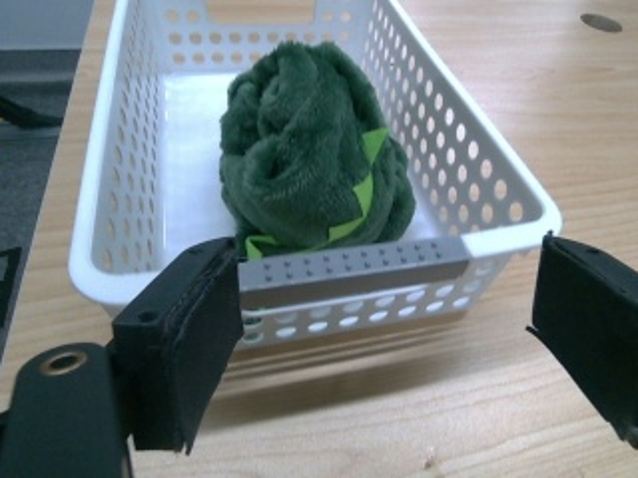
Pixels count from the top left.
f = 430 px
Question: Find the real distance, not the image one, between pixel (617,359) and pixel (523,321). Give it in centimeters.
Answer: 15.8 cm

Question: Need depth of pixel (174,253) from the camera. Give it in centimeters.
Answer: 23.2 cm

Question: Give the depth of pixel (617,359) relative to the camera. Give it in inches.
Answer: 2.9 in

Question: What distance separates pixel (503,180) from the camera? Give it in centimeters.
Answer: 18.9 cm

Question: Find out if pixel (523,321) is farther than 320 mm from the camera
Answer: No

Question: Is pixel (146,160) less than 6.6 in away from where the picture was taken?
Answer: No

